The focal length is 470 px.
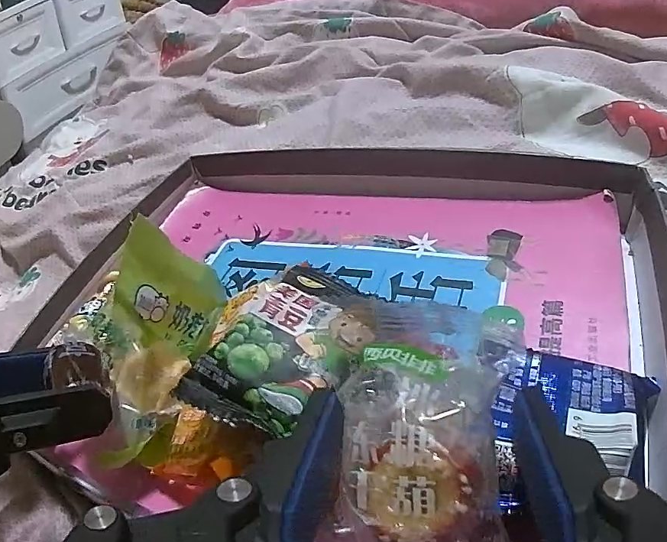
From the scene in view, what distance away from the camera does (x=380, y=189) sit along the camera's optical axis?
0.282 meters

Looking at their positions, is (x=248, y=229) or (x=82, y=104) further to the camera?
(x=82, y=104)

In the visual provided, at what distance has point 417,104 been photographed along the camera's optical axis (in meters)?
0.362

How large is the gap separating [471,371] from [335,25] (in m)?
0.524

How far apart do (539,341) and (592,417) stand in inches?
2.38

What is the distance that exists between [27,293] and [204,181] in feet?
0.557

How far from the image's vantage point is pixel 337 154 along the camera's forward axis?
28.7cm

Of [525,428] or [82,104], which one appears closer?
[525,428]

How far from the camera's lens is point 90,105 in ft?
2.151

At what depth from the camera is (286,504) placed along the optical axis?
0.075 metres

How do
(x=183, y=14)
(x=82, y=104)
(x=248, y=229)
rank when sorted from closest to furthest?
(x=248, y=229), (x=183, y=14), (x=82, y=104)

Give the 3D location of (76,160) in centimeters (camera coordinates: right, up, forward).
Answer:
(-28.5, 11.7, 44.8)

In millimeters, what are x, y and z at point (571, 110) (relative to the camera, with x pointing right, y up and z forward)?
(163, 116, 286)

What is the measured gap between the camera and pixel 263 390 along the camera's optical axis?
131 millimetres

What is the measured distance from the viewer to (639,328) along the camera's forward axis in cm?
16.2

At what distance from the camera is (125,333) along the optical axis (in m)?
0.169

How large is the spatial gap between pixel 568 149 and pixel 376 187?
0.133 metres

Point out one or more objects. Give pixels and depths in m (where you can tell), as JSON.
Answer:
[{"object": "clear hawthorn-candy bag", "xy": [414, 462]}, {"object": "blue packet", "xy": [590, 401], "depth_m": 0.122}, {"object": "pink liner sheet", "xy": [437, 233], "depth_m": 0.244}]
